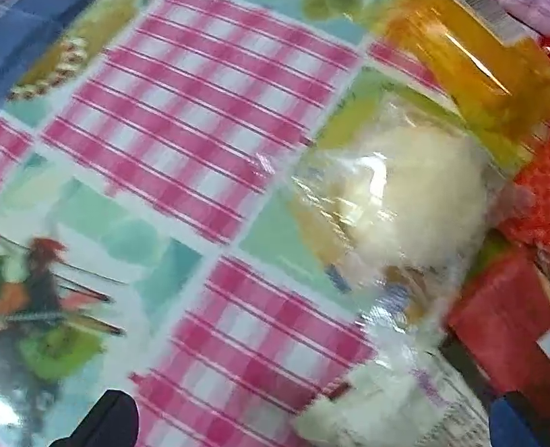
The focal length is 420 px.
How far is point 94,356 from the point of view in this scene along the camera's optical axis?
182 mm

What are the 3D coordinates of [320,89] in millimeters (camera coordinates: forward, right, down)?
(240, 26, -81)

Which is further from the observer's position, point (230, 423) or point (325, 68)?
point (325, 68)

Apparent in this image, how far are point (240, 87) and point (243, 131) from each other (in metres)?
0.034

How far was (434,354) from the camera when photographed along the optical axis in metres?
0.146

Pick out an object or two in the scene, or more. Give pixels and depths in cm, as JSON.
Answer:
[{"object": "checked tablecloth", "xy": [207, 83], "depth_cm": 24.6}]

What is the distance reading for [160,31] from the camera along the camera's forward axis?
0.266 metres

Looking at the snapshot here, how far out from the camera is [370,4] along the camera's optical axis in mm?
274

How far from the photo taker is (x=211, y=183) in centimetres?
21.8

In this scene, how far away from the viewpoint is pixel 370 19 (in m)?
0.266

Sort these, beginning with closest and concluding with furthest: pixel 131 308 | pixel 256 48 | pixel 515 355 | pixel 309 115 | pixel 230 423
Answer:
pixel 515 355 < pixel 230 423 < pixel 131 308 < pixel 309 115 < pixel 256 48

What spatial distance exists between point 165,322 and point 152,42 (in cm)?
19.1

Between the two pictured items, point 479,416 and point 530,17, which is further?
point 530,17

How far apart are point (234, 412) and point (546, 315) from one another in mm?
139

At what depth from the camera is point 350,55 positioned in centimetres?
25.0

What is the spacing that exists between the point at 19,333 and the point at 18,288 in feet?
0.083

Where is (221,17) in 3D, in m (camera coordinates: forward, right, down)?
(0.269, -0.040, -0.148)

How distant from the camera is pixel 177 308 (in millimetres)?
192
